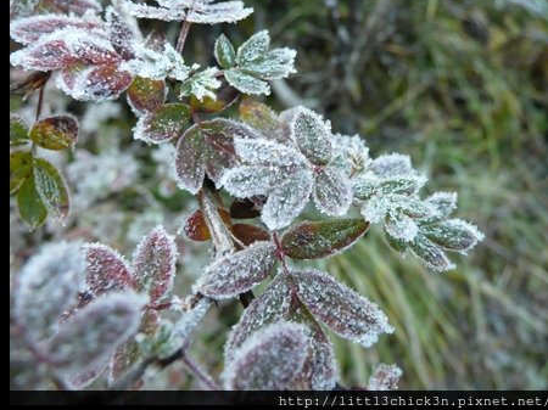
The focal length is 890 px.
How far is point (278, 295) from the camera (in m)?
0.21
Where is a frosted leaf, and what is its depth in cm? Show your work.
Position in the image: (341, 307)
Endpoints: (292, 273), (391, 332)
Apparent span = √((391 - 292)² + (332 - 273)²) = 115 px
Actual span ≈ 2.8 cm
Distance = focal length × actual span / apparent span = 890 × 2.8 / 115 = 21.7 cm
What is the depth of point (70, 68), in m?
0.23
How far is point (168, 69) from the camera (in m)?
0.23
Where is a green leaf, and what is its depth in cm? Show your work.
Position in the image: (322, 237)
Endpoints: (281, 247), (368, 226)
Apparent span = √((368 - 281)² + (247 - 226)²) = 89 px
Actual span ≈ 2.2 cm
Distance = focal length × actual span / apparent span = 890 × 2.2 / 89 = 22.0 cm
